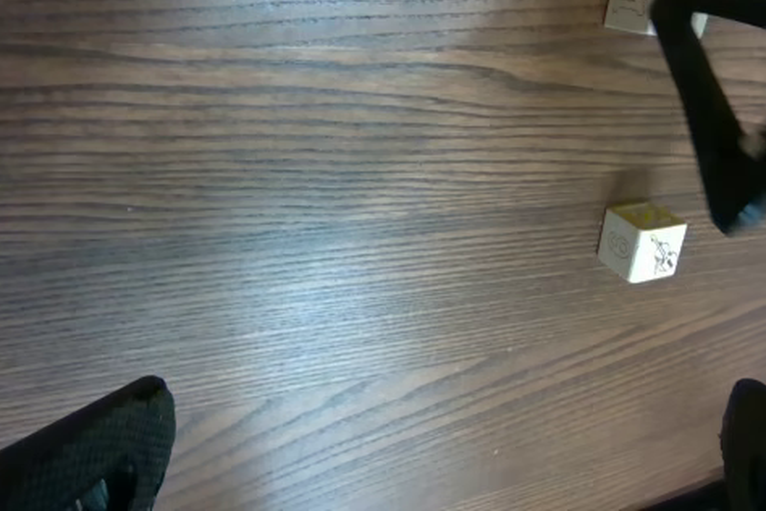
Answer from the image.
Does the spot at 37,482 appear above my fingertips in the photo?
No.
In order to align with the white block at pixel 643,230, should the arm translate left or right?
Right.
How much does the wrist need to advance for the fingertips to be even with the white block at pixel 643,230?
Roughly 0.157 meters.
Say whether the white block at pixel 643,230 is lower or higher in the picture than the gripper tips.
Higher.
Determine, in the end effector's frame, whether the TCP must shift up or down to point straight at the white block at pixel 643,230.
Down.
